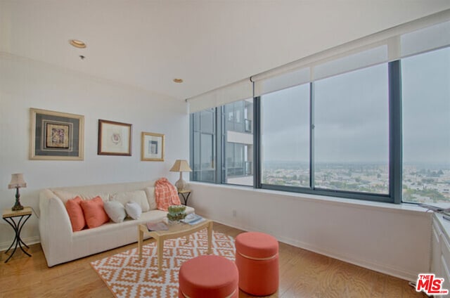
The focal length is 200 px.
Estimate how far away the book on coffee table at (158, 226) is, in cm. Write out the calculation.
Opposite edges: (147, 227), (167, 225)
Real size ~ 25.2 cm
Size in the image = sqrt((167 - 147)**2 + (227 - 225)**2) = 20 px
Distance from the camera = focal length * real size / size in the image = 200 * 25.2 / 20 = 252.0 cm
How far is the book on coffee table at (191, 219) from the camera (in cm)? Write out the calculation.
Opposite edges: (181, 221), (203, 217)
Real size ~ 29.9 cm
Size in the image = sqrt((203 - 181)**2 + (221 - 217)**2) = 22 px
Distance from the camera = focal length * real size / size in the image = 200 * 29.9 / 22 = 271.8 cm
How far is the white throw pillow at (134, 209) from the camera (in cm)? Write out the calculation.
Opposite edges: (133, 202), (133, 219)
Real size ~ 26.4 cm
Size in the image = 219 - 202 = 17 px
Distance from the camera = focal length * real size / size in the image = 200 * 26.4 / 17 = 310.6 cm
